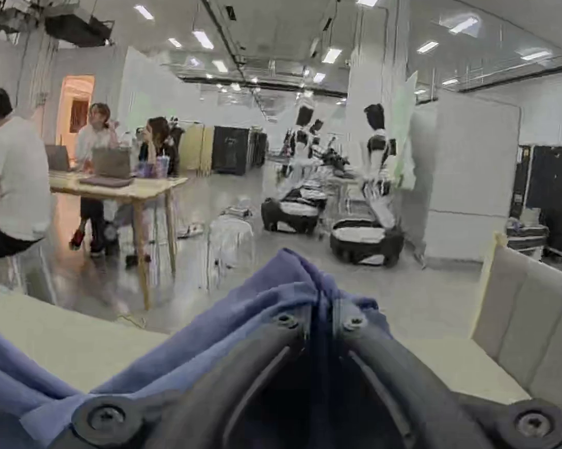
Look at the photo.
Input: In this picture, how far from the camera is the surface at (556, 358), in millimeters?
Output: 458 millimeters
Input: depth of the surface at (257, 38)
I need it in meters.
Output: 6.982 meters
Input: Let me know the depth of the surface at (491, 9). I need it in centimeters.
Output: 411.4 centimeters
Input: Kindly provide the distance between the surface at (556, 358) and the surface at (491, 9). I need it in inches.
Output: 292.6 inches
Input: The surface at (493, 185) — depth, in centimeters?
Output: 239.8 centimeters
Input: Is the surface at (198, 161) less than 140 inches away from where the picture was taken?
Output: no
